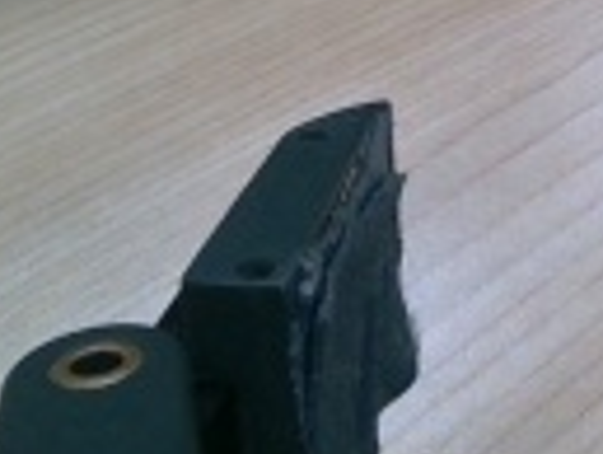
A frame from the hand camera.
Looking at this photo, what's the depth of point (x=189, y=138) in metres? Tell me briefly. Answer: Estimated at 0.192 meters.
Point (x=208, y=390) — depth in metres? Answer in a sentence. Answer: I'd say 0.076 meters.
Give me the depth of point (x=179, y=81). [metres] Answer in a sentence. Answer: I'd say 0.197 meters.
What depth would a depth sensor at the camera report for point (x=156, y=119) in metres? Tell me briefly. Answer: 0.193 meters, roughly.
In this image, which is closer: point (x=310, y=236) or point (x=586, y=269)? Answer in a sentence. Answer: Point (x=310, y=236) sits closer.
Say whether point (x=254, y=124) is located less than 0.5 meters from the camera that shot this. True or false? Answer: True.
